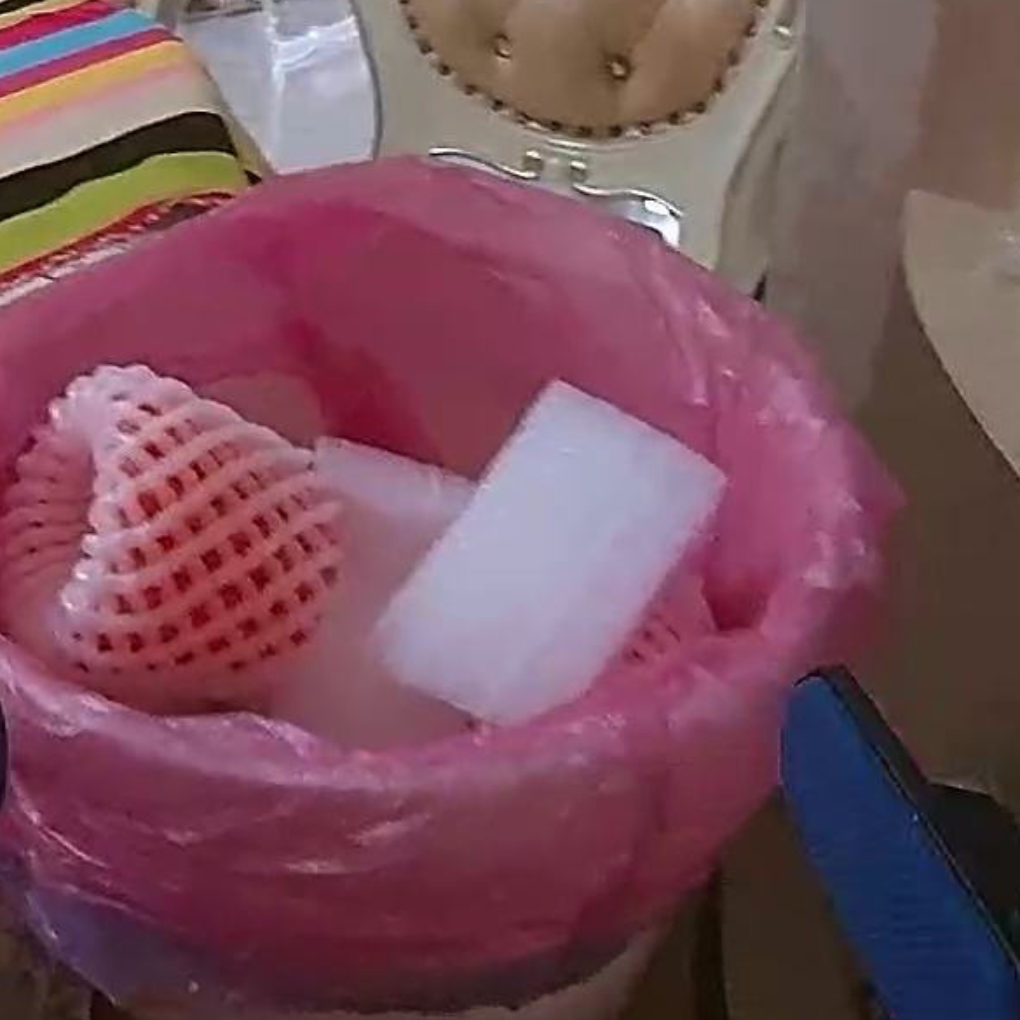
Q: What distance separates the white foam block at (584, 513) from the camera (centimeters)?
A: 25.3
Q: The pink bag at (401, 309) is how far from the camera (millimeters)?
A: 347
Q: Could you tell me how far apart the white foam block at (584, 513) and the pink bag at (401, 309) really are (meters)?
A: 0.118
